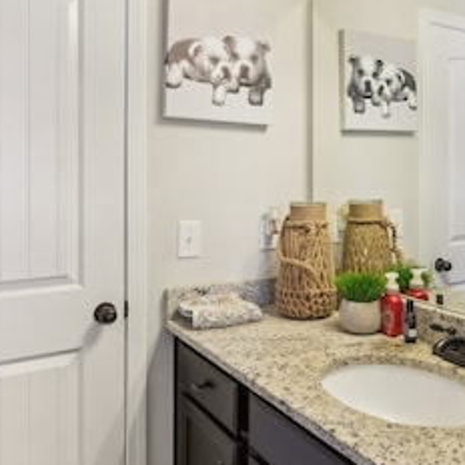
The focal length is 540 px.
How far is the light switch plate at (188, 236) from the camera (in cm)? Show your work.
Edges: (189, 219), (189, 258)
Physical size: about 13.0 cm
Apparent size = 258 - 219 = 39 px
Distance from the camera = focal length * physical size / apparent size = 540 * 13.0 / 39 = 180.0 cm
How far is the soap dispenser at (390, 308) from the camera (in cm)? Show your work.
Edges: (392, 271), (392, 337)
Physical size: about 19.4 cm
Apparent size = 337 - 271 = 66 px
Distance from the camera = focal length * physical size / apparent size = 540 * 19.4 / 66 = 158.7 cm
